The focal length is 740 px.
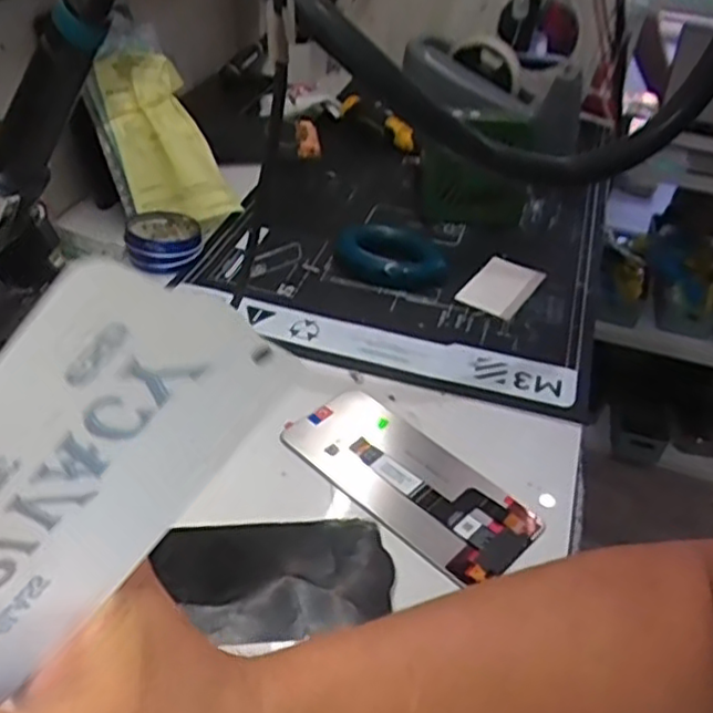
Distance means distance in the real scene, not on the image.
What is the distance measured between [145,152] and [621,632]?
0.53 meters

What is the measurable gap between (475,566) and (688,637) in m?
0.12

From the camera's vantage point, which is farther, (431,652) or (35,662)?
(431,652)

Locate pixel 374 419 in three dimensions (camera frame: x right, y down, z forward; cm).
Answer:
(1.2, 4.1, 48.9)

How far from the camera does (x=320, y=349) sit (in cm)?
54.4

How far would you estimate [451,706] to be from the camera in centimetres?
27.4

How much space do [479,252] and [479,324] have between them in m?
0.12

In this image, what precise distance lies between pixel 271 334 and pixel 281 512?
0.16 meters

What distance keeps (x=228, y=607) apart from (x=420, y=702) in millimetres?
146

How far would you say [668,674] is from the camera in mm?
304

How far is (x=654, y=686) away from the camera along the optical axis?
30.2cm

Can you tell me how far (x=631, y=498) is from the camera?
4.825 feet

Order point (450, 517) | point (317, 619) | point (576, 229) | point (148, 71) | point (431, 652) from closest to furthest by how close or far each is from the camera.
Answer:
point (431, 652)
point (317, 619)
point (450, 517)
point (148, 71)
point (576, 229)

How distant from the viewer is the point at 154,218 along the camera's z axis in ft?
2.10

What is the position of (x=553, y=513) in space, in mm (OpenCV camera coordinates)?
(117, 93, 440)

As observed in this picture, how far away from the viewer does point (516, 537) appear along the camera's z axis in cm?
42.3

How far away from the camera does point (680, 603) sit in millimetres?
314

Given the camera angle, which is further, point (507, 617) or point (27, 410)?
point (507, 617)

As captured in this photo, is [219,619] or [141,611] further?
[219,619]

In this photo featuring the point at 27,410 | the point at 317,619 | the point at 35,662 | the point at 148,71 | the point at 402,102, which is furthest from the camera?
the point at 148,71

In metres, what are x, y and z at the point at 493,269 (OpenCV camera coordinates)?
(0.118, -0.075, 0.636)

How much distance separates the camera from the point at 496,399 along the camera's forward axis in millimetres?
516

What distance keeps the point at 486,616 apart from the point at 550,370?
0.856 ft
